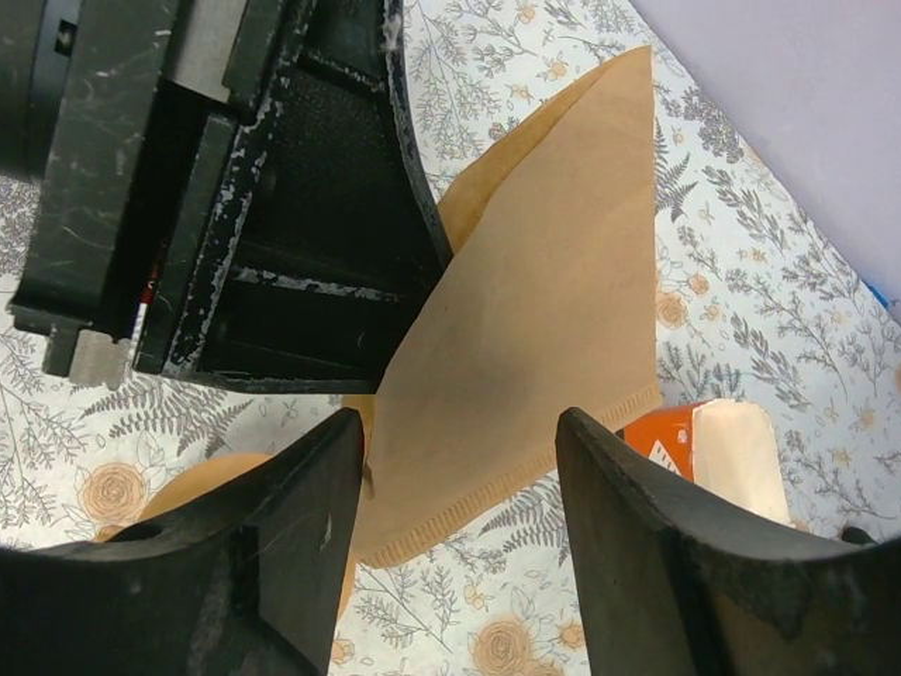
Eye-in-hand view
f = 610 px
the filter near <549, 282> left-right offset from the gripper axis (cm; positive means left) = -2
lens-to-filter near <549, 282> distance (cm) = 15
